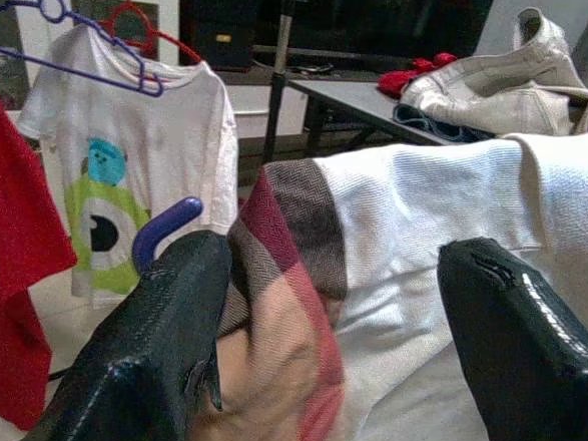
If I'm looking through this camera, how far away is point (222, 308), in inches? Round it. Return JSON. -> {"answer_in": 4}
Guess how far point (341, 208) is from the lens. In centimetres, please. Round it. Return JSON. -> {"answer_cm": 13}
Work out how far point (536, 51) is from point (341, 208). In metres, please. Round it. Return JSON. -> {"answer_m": 0.76}
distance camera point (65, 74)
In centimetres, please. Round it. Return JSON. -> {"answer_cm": 62}
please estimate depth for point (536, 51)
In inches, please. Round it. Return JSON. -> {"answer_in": 28}
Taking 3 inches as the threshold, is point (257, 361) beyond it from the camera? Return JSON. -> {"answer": true}
